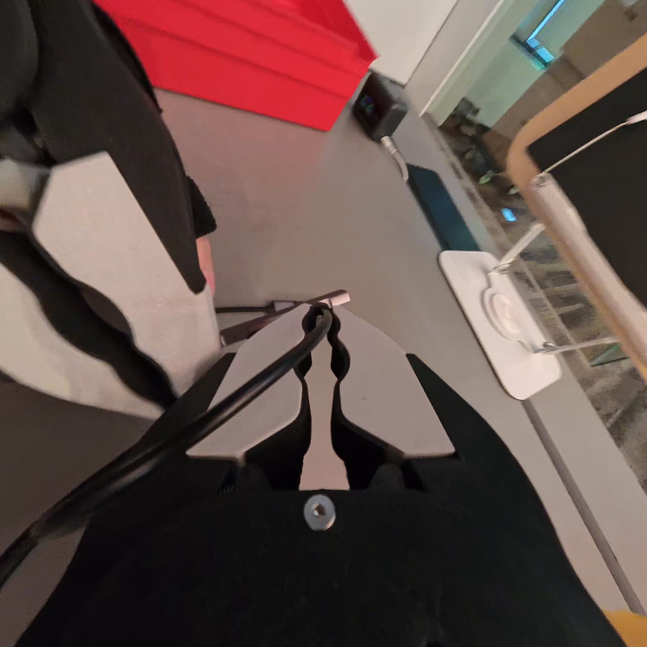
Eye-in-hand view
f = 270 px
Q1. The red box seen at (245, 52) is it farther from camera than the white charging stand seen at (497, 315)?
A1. No.

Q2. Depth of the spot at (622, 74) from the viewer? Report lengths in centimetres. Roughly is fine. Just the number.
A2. 25

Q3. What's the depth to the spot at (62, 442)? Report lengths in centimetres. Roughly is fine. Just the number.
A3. 15

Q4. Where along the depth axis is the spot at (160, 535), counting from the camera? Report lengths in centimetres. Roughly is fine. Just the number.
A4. 5

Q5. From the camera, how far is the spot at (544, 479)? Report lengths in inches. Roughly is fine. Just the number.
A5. 12

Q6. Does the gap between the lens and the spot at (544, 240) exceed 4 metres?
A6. No.

